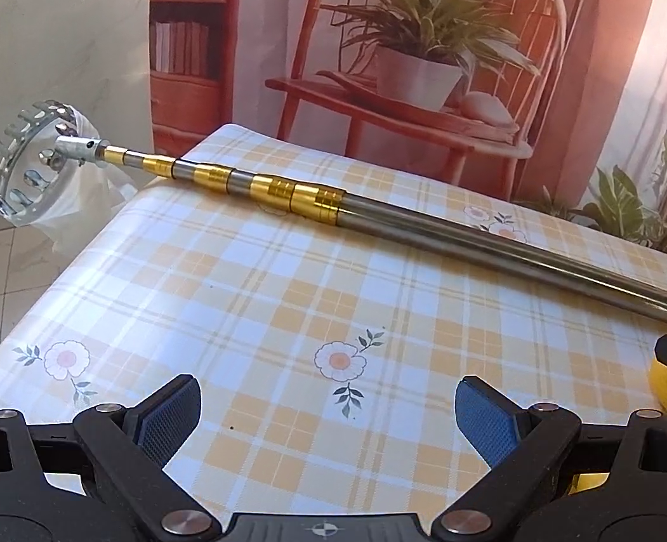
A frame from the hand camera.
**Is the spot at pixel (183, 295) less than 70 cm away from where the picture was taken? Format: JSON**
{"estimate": true}

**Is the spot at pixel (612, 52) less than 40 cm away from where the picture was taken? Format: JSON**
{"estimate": false}

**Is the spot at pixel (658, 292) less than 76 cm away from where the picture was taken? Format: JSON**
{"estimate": true}

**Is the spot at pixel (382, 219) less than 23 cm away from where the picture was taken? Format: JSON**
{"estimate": false}

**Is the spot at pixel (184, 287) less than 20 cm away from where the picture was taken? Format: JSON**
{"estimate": false}

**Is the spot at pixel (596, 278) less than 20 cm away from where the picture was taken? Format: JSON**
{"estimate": false}

